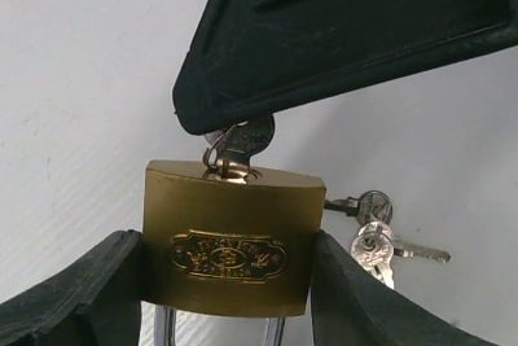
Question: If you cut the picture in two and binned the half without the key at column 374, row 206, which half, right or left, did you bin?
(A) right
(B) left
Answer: B

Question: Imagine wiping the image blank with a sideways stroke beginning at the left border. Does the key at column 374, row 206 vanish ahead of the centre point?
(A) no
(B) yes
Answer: A

